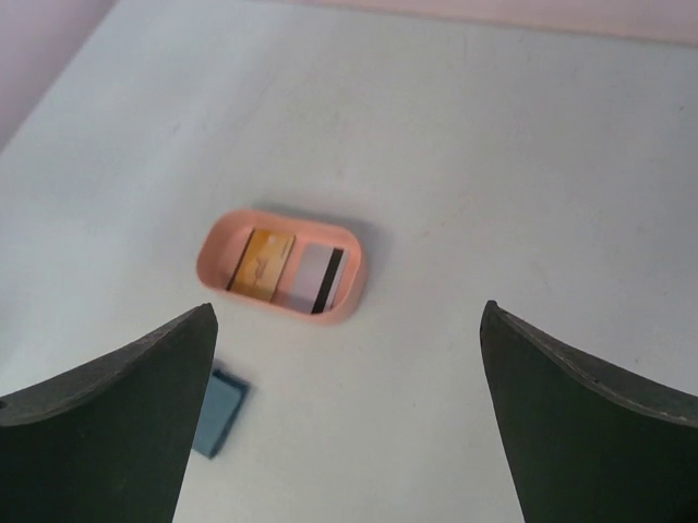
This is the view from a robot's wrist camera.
- I want to know how far the point at (684, 396) is from the point at (82, 158). Measure in mm. Digits only.
= 812
- Is the point at (382, 378) less than 200mm out from the lens? Write 1 for yes and 0 for no.
= 0
- Which one is farther, camera-wise: the point at (489, 454) or the point at (82, 158)?
= point at (82, 158)
- Depth reading at the point at (684, 396), in mm? Digits only.
= 80
- Between the point at (208, 183) and the point at (508, 155), which is at greater depth?
= point at (208, 183)
- Report the point-to-point distance between the point at (458, 126) and the point at (382, 378). Measure in mm. Digits only.
= 308
